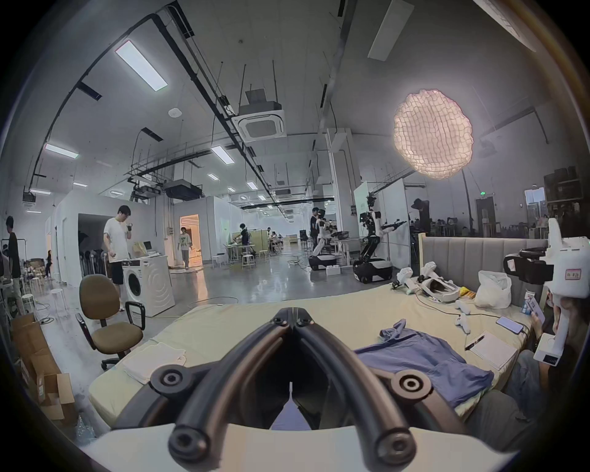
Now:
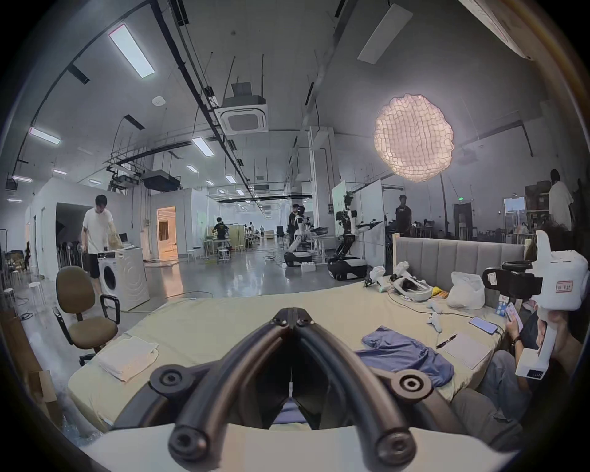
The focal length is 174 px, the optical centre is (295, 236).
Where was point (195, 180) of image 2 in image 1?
[217, 188]
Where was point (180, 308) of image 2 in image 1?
[207, 314]
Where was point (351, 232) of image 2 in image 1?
[376, 234]
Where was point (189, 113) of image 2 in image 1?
[206, 123]
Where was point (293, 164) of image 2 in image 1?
[313, 168]
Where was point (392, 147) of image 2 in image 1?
[412, 145]
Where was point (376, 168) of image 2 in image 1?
[396, 167]
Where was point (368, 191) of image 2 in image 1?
[390, 191]
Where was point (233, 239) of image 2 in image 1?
[257, 244]
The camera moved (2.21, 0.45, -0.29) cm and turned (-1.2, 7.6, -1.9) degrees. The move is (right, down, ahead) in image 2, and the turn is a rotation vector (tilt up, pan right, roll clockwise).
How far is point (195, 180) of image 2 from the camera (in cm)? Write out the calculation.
Same point in image 1: (217, 188)
Lens distortion: too large to triangulate
Depth ~ 696.6 cm
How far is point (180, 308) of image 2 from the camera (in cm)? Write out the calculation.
Same point in image 1: (207, 314)
Lens distortion: too large to triangulate
Depth ~ 96.1 cm
